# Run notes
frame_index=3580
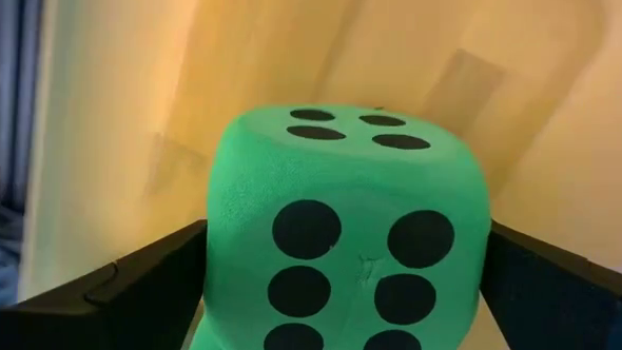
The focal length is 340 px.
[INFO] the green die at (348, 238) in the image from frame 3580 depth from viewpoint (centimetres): 8
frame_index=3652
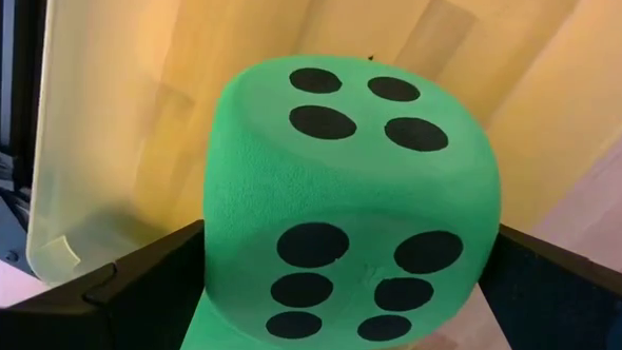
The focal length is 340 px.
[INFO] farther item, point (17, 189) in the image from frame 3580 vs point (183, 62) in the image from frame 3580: point (17, 189) in the image from frame 3580
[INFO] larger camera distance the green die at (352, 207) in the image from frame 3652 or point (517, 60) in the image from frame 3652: point (517, 60) in the image from frame 3652
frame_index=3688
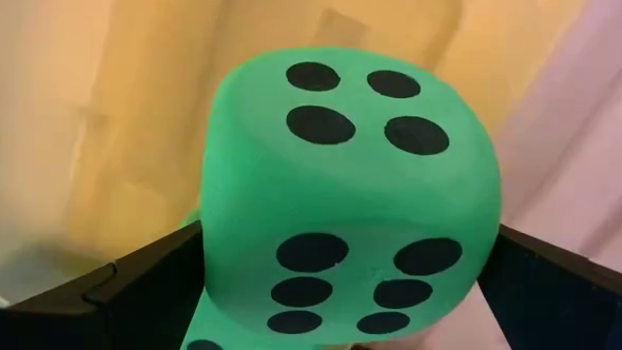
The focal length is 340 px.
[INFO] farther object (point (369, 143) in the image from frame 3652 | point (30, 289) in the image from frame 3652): point (30, 289) in the image from frame 3652
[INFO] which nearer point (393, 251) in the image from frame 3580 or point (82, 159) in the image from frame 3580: point (393, 251) in the image from frame 3580
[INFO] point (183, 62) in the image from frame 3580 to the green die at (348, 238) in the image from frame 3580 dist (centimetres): 14
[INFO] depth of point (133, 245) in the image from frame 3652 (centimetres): 24
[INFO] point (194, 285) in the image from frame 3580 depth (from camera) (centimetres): 9
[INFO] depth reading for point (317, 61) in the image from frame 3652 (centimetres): 11
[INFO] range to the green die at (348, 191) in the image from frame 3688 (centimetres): 7
